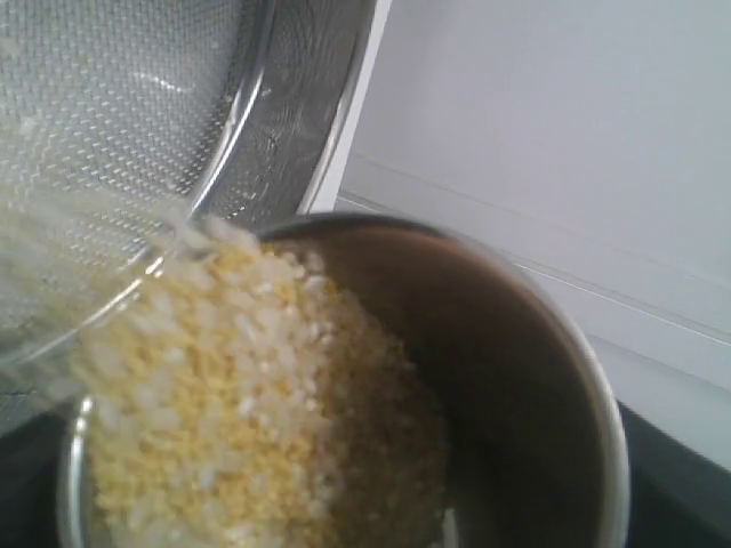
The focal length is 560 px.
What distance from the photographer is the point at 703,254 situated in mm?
718

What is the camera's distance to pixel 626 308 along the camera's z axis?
2.545 ft

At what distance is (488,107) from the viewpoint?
0.795 meters

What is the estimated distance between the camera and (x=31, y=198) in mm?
161

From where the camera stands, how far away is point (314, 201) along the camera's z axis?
0.229m

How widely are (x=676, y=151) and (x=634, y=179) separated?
0.190 feet

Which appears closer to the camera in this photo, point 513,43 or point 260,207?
point 260,207

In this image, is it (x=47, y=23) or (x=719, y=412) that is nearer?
(x=47, y=23)

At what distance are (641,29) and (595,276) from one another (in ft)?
1.059

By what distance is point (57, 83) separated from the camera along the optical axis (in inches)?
6.22

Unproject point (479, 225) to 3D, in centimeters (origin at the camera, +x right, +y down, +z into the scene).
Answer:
(16.8, -3.8, 82.0)

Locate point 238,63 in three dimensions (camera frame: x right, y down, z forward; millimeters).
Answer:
(-51, -76, 229)

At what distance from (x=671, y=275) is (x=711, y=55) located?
0.902 feet

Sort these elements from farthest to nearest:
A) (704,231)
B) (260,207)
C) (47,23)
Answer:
1. (704,231)
2. (260,207)
3. (47,23)

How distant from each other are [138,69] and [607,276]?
72.3 cm

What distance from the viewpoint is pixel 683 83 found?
2.303 ft

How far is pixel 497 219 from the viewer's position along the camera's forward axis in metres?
0.812

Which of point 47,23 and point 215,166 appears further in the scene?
point 215,166

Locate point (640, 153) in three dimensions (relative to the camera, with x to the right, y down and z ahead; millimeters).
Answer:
(357, -127, 733)

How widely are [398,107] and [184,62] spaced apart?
0.661 m

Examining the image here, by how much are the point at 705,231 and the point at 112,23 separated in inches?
29.24

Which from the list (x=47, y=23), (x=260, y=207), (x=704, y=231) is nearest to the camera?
(x=47, y=23)

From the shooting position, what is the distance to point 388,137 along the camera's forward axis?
844mm
